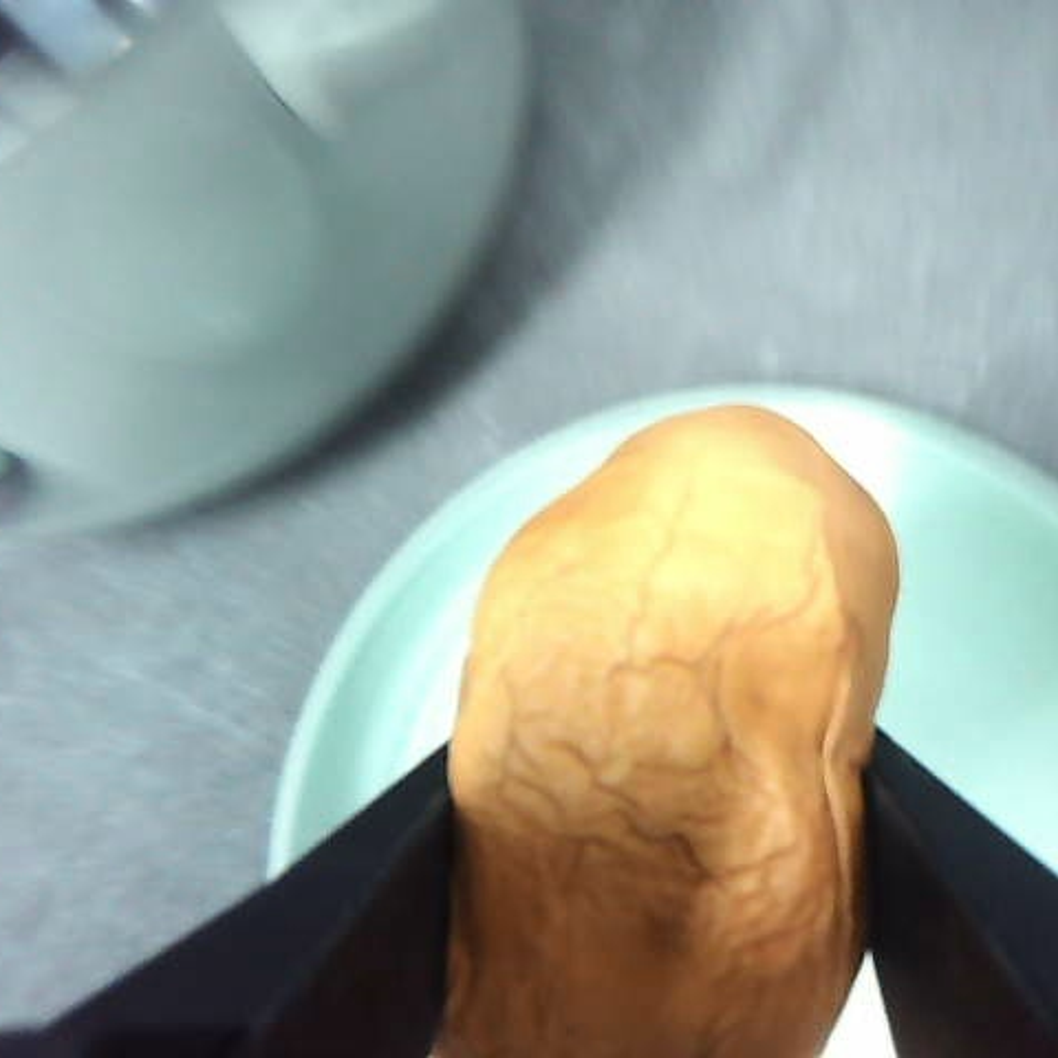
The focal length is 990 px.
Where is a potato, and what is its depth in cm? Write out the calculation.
Location: (677, 660)
Opposite edges: (458, 718), (864, 758)
Span in pixels = sqrt((864 - 458)^2 + (758 - 718)^2) = 408 px
True span: about 4.4 cm
Depth = focal length * true span / span in pixels = 990 * 4.4 / 408 = 10.7 cm
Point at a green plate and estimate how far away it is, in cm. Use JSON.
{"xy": [1056, 684], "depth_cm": 22.0}
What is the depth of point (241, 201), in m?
0.194
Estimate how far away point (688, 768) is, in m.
0.099
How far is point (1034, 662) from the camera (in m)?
0.223
